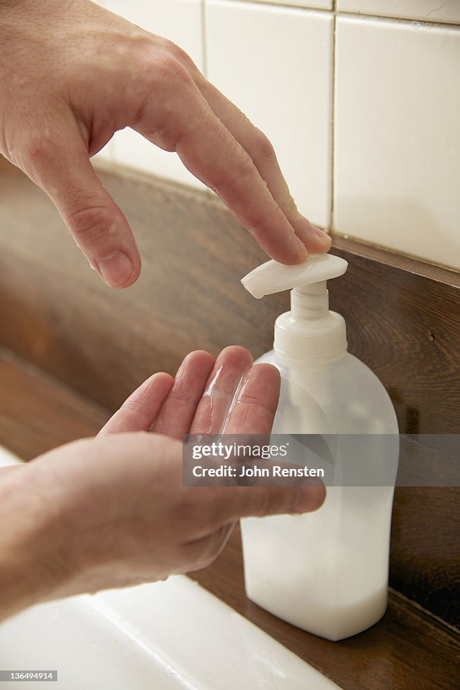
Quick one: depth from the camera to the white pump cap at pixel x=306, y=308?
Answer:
0.560 meters
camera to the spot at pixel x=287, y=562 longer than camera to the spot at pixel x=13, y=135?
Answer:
yes
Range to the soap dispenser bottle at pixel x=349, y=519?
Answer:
0.589 meters
